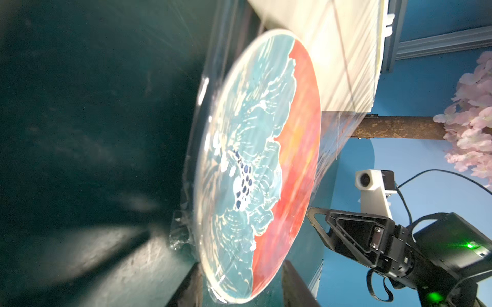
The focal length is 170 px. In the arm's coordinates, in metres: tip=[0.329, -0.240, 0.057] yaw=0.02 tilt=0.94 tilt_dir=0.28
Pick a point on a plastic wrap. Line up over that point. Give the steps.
Plastic wrap: at (287, 88)
Where the gripper would land: (211, 240)
Gap right in the picture ≈ 0.099 m
Gap up in the picture ≈ 0.095 m
Picture right, in the arm's axes = (cos(yaw), sin(yaw)) = (cos(0.02), sin(0.02)) = (1.000, 0.020)
Picture up, in the arm's axes = (-sin(yaw), cos(yaw)) = (-0.020, 1.000)
Move = gap right · picture right + gap up · picture up = 0.099 · (1.000, 0.020) + 0.095 · (-0.020, 1.000) = (0.097, 0.097) m
Target = tip + move = (0.329, -0.240) + (0.097, 0.097) = (0.426, -0.143) m
Length of the move = √(0.097² + 0.097²) = 0.137 m
Lined up before the move (within 0.02 m)? 0.137 ≥ 0.02, so no
